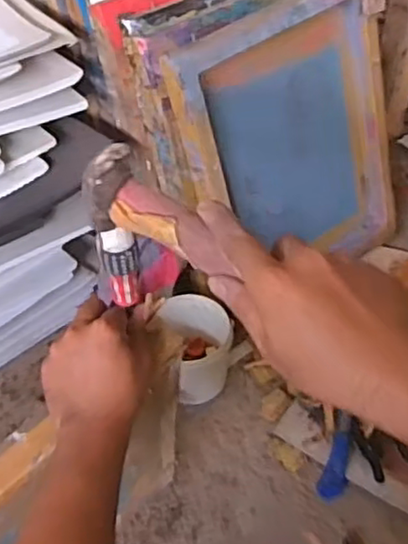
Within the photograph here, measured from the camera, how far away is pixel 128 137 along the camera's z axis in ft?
3.40

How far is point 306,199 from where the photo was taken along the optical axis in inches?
42.99

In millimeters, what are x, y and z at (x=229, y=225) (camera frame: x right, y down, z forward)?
(16, -29, 418)

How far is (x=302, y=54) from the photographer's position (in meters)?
0.96

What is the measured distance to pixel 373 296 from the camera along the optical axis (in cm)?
38.6

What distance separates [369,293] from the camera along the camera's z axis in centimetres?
38.6

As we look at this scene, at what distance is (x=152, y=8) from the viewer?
2.990 feet

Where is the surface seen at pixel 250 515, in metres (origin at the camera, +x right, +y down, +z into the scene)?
(0.061, 0.320, 0.870)

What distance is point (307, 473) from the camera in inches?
35.36

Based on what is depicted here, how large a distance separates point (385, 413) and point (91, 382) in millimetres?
266

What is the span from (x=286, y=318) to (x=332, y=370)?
0.124 feet

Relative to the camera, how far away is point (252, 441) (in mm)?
943

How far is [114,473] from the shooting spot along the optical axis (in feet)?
1.64

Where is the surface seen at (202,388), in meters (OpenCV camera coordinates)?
(-0.004, 0.166, 0.939)
